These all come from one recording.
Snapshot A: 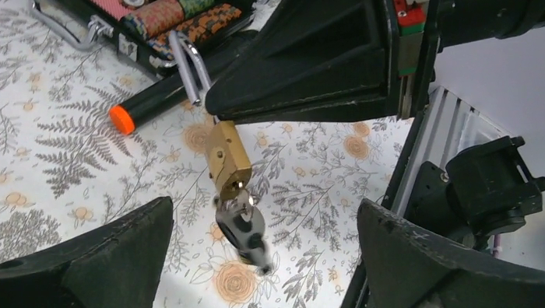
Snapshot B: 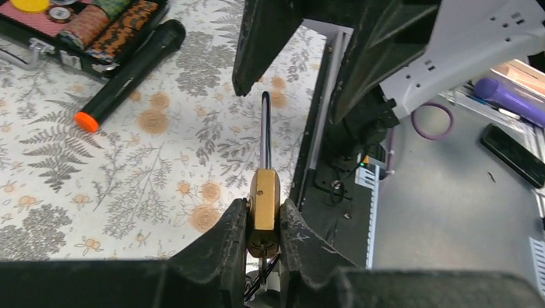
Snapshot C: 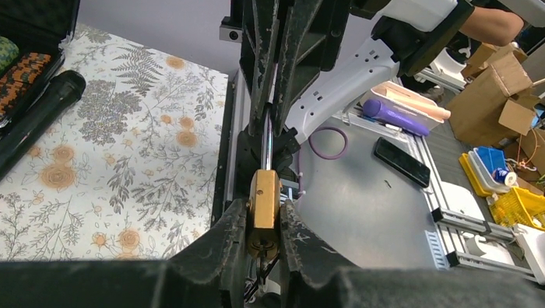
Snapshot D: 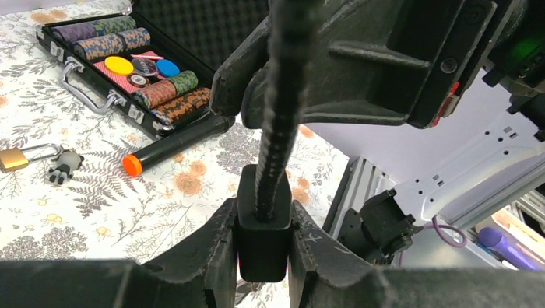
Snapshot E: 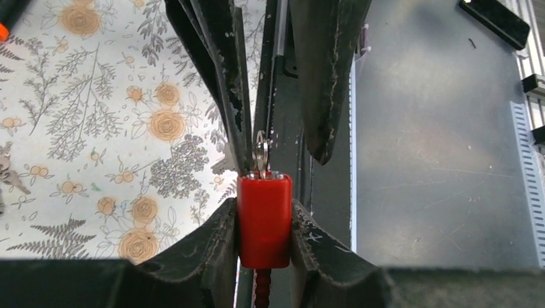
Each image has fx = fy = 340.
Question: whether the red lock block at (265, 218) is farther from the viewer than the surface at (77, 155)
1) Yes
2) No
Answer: 2

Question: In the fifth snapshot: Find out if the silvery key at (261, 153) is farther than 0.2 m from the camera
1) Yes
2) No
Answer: 2

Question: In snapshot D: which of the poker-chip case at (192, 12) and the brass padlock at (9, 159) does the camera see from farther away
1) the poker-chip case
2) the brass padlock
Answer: 1

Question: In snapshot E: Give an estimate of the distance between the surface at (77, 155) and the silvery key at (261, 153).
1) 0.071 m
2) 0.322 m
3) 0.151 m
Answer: 2

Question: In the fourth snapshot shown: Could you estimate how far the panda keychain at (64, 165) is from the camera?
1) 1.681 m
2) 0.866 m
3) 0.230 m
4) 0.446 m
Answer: 4

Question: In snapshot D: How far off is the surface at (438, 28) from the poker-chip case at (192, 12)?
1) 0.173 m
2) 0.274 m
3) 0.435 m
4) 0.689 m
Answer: 4

